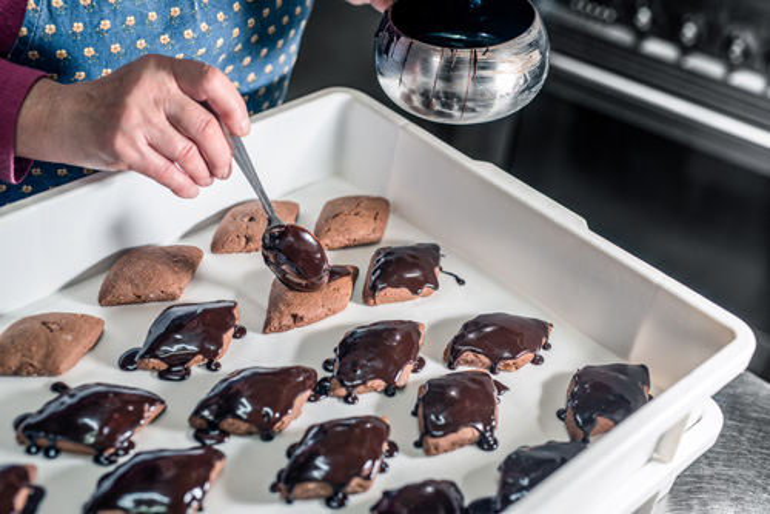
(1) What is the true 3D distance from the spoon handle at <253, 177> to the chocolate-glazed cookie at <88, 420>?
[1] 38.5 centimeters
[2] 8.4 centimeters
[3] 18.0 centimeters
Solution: 3
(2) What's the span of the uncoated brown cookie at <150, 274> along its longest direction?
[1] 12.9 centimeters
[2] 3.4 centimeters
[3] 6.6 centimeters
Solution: 3
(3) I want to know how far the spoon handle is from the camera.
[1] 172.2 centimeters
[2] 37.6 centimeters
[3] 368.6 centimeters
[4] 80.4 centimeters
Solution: 4
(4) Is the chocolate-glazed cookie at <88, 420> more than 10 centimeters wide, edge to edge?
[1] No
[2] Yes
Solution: 1
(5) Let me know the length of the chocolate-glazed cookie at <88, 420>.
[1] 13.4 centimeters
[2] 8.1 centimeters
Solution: 2
